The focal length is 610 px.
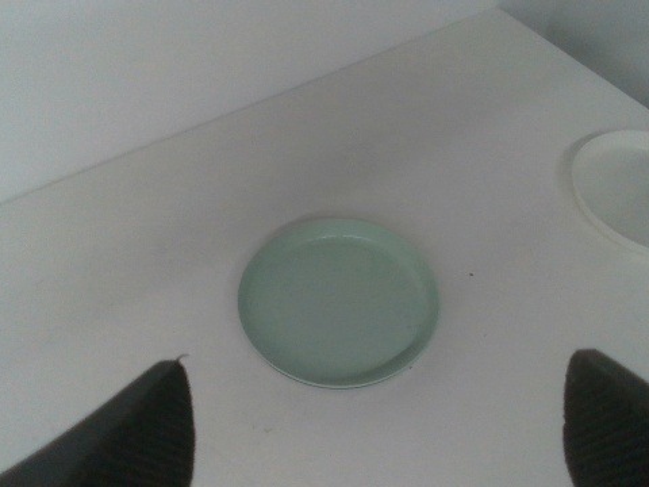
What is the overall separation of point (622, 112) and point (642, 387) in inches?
30.01

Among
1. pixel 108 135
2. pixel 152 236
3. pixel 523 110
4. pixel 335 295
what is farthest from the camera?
pixel 523 110

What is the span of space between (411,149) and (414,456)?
1.226 ft

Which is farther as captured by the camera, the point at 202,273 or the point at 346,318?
the point at 202,273

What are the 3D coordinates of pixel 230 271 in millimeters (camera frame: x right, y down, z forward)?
(-94, 28, 620)

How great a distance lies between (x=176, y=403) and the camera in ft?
0.36

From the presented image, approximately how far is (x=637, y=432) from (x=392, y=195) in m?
0.60

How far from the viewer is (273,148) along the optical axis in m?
0.74

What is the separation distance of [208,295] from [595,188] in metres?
0.44

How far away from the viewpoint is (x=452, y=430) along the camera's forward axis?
510 millimetres

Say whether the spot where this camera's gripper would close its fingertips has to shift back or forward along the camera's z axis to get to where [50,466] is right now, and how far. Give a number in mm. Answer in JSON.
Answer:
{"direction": "back", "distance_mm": 36}

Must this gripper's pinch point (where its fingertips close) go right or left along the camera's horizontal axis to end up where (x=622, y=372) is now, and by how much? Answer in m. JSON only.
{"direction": "right", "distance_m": 0.040}

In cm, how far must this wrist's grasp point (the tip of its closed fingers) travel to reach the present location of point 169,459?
3.9

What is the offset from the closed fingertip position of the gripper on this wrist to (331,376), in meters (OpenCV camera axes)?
(-0.004, 0.086, 0.419)

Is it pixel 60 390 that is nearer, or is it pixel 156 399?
pixel 156 399

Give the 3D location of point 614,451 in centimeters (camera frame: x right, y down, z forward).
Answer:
(4.6, 3.3, 9.6)

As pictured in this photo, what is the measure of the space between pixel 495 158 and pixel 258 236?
0.29m

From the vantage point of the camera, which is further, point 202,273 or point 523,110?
point 523,110

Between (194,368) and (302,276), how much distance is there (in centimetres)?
13.6

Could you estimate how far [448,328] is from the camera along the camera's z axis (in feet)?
1.88

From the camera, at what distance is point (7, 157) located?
640 millimetres

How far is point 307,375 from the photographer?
0.54m

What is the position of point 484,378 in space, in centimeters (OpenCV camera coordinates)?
(14.3, 12.0, 54.0)

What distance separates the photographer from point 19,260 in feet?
2.05

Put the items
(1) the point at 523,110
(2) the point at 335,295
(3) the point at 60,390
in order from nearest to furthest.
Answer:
(3) the point at 60,390 < (2) the point at 335,295 < (1) the point at 523,110

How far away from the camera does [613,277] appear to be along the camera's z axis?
1.988 feet

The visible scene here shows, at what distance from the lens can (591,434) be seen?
104mm
